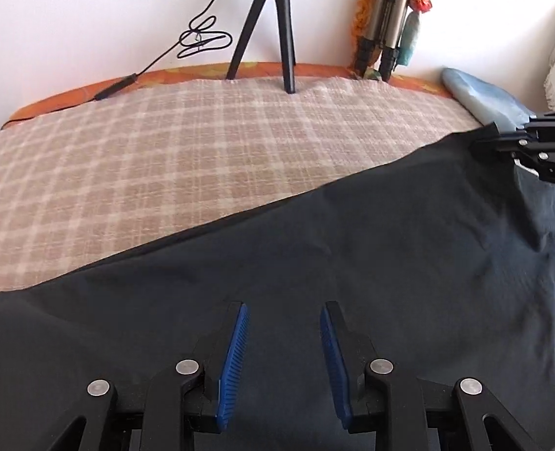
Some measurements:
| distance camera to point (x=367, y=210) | 21.5cm |
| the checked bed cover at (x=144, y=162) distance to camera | 26.3cm |
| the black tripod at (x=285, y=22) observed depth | 32.8cm |
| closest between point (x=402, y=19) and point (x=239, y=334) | Point (x=239, y=334) |
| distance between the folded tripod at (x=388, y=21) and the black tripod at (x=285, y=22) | 17.9cm |
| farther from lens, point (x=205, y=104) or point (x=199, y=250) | Point (x=205, y=104) |
